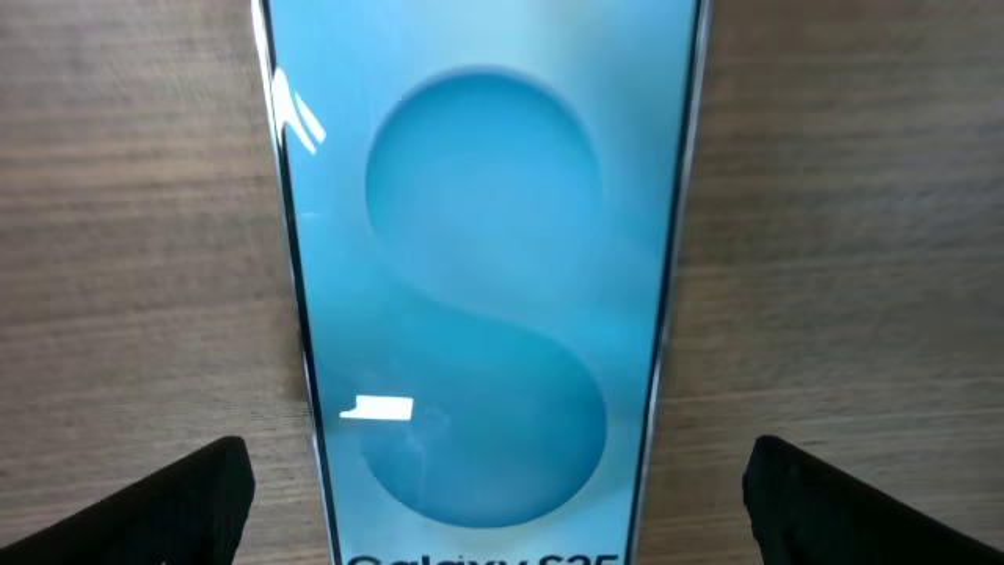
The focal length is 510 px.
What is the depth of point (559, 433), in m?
0.11
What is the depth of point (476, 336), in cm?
10.4
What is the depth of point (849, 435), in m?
0.12
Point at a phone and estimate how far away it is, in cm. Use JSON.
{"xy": [482, 118], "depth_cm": 9.0}
